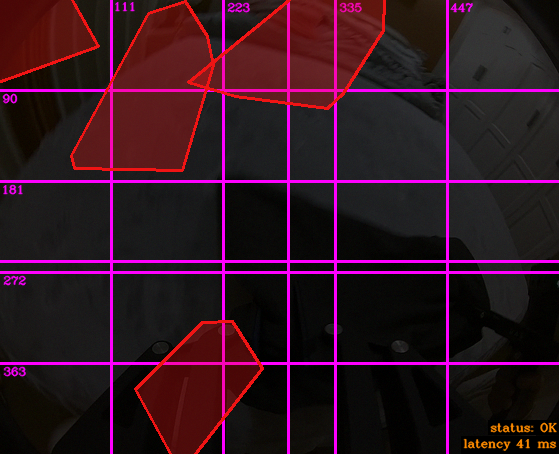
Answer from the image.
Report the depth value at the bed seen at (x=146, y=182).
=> Roughly 22 centimetres.
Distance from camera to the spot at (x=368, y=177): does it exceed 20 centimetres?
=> Yes
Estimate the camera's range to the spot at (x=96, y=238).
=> I'd say 17 centimetres.
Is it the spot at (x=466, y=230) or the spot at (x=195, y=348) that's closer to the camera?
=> The spot at (x=195, y=348) is closer to the camera.
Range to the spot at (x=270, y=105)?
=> Roughly 39 centimetres.
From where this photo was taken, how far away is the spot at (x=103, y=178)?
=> I'd estimate 21 centimetres.
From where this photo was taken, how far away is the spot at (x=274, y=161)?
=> The depth is 30 centimetres.
